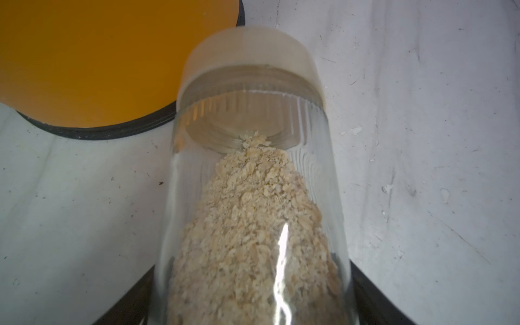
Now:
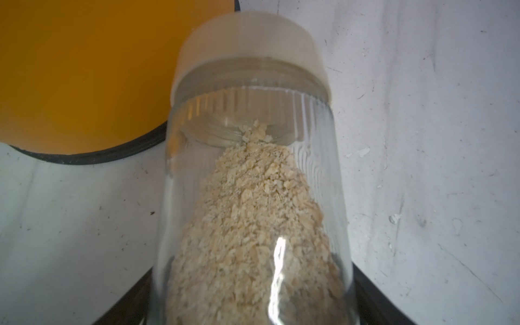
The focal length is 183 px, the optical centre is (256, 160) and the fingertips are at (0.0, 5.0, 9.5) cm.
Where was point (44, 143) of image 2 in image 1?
[62, 118]
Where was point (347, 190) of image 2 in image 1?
[342, 163]
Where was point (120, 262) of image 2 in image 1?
[129, 228]
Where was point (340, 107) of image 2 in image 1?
[334, 91]
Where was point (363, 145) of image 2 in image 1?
[356, 124]
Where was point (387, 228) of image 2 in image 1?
[380, 197]
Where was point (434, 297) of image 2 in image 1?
[426, 260]
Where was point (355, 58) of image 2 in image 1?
[347, 50]
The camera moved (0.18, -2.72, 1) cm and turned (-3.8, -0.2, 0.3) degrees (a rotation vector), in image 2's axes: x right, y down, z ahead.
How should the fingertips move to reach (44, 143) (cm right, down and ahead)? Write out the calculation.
Same point in image 1: (62, 118)
Lens distortion: small
Corrected for the turn = (62, 118) rotated by (3.8, 0.2, -0.3) degrees = (60, 106)
Shift in y = 106 - 143 = -37 px
Pixels from centre = 106 - 160 = -54 px
Depth = (focal length * move down - pixels from centre * move ahead) / shift = (183 * (-2.72) - (-54) * 1) / (-37) = (-497.76 - (-54)) / (-37) = -443.76 / (-37) = 12.0 cm
Right of the camera = (x - centre x) * depth / focal length = (44 - 256) * 12.0 / 183 = -13.9 cm
Down from the camera = (y - centre y) * depth / focal length = (143 - 160) * 12.0 / 183 = -1.1 cm
From the fingertips = (right, down, depth) - fingertips = (-13.9, -1.1, 12.0) - (0.0, 5.0, 9.5) = (-13.9, -6.1, 2.5) cm
Between the fingers? no
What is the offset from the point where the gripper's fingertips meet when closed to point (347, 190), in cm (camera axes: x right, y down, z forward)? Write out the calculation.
Same point in image 1: (342, 163)
Lens distortion: small
Corrected for the turn = (342, 163) rotated by (3.8, 0.2, -0.3) degrees = (343, 150)
Shift in y = 150 - 190 = -40 px
Pixels from centre = 150 - 160 = -10 px
Depth = (focal length * move down - pixels from centre * move ahead) / shift = (183 * (-2.72) - (-10) * 1) / (-40) = (-497.76 - (-10)) / (-40) = -487.76 / (-40) = 12.2 cm
Right of the camera = (x - centre x) * depth / focal length = (347 - 256) * 12.2 / 183 = 6.1 cm
Down from the camera = (y - centre y) * depth / focal length = (190 - 160) * 12.2 / 183 = 2.0 cm
From the fingertips = (right, down, depth) - fingertips = (6.1, 2.0, 12.2) - (0.0, 5.0, 9.5) = (6.1, -3.0, 2.7) cm
Between the fingers? no
